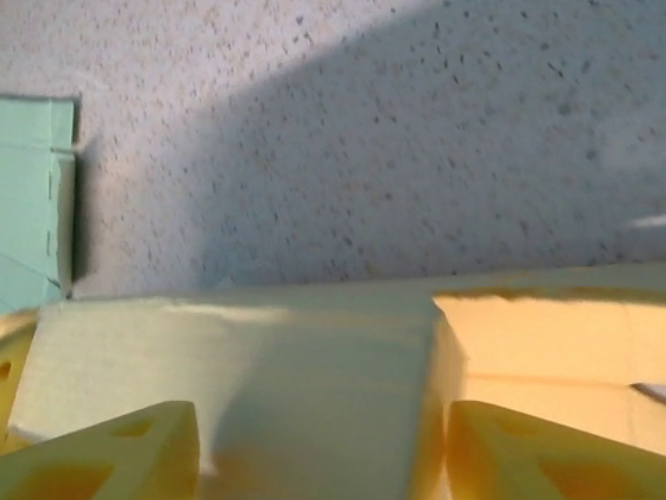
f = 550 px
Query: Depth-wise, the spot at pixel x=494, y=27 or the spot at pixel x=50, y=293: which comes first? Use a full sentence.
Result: The nearer to the camera, of the spot at pixel x=494, y=27 and the spot at pixel x=50, y=293, is the spot at pixel x=494, y=27.
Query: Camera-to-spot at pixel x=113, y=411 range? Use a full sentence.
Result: In this image, the depth of the spot at pixel x=113, y=411 is roughly 5.1 inches.
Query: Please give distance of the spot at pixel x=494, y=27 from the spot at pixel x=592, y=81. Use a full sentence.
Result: The actual distance between the spot at pixel x=494, y=27 and the spot at pixel x=592, y=81 is close to 1.6 inches.
